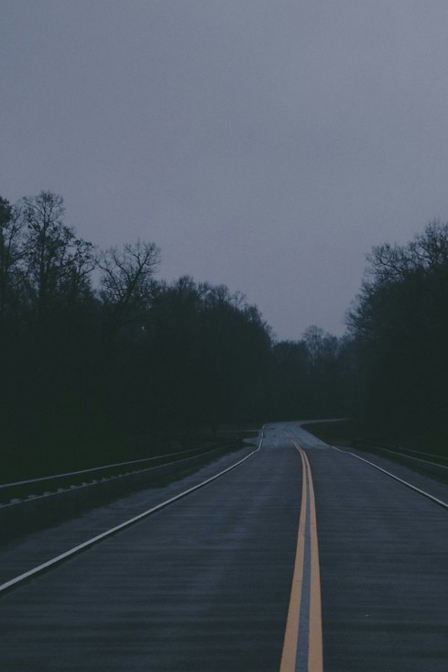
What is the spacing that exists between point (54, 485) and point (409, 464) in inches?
1561

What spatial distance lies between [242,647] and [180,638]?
2.65ft

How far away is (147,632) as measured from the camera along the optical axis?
12590 mm

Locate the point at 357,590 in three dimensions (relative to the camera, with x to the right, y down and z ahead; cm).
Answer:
(170, 324, 1611)

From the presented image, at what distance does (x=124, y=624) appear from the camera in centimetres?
1307

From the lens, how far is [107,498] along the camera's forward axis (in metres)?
39.1

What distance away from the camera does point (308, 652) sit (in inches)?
447

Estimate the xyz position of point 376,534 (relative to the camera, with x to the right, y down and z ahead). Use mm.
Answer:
(3041, 3962, 25355)

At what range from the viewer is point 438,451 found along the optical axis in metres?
70.3

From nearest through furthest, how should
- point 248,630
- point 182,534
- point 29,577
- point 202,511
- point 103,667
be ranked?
1. point 103,667
2. point 248,630
3. point 29,577
4. point 182,534
5. point 202,511

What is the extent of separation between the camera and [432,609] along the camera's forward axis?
14.3 metres

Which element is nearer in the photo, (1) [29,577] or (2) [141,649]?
(2) [141,649]

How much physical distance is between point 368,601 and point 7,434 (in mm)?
23829

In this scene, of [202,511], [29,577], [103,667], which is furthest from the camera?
[202,511]

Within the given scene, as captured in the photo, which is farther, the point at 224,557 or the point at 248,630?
the point at 224,557

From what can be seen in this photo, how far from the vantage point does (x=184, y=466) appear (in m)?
67.4

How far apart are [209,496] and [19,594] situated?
2464 cm

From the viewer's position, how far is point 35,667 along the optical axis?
10603mm

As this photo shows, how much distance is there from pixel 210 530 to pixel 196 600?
11.0 meters

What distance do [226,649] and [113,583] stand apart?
5428 millimetres

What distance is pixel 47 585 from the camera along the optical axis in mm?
16513

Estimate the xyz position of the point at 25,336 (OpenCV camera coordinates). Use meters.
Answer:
(-11.71, 0.09, 76.34)

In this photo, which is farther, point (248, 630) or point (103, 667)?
point (248, 630)
